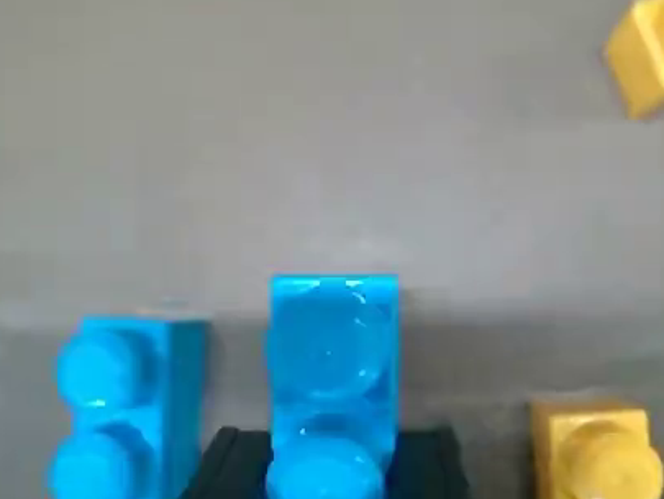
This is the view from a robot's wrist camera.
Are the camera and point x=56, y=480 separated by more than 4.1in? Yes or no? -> yes
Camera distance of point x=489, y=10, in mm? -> Depth: 249mm.
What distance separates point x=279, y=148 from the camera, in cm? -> About 25.5cm.
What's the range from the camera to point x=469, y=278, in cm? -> Estimated at 24.1cm.
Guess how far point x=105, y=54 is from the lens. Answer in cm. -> The camera is 26.8cm from point x=105, y=54.
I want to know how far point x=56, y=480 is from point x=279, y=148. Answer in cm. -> It comes to 14.0cm.
